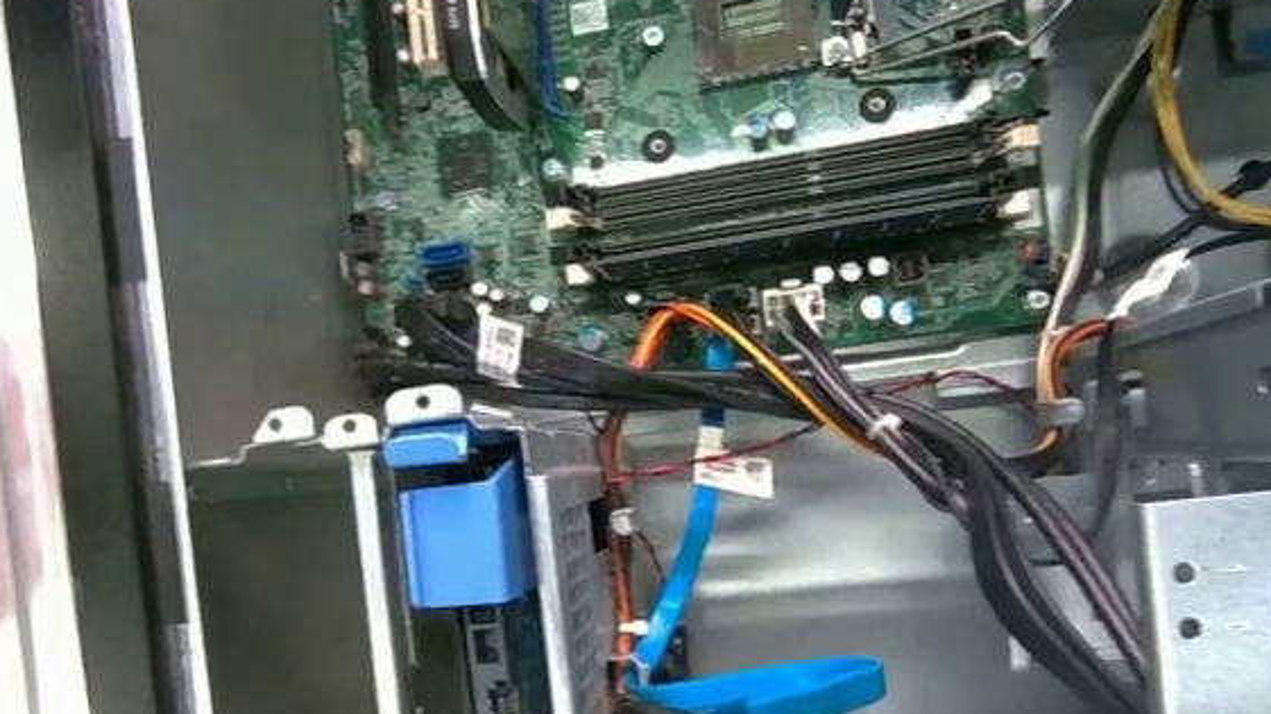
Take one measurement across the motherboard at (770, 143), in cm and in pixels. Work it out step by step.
True span ≈ 24.2 cm
Edge pixels: (347, 143), (1036, 143)
Span in pixels = 1036 - 347 = 689 px
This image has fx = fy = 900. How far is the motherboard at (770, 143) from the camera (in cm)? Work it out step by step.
Depth = focal length × true span / span in pixels = 900 × 24.2 / 689 = 31.6 cm
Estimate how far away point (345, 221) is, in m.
0.341
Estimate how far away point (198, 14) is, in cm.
24.0
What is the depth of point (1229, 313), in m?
0.178
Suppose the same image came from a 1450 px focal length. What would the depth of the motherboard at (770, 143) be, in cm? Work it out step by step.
Depth = focal length × true span / span in pixels = 1450 × 24.2 / 689 = 50.9 cm
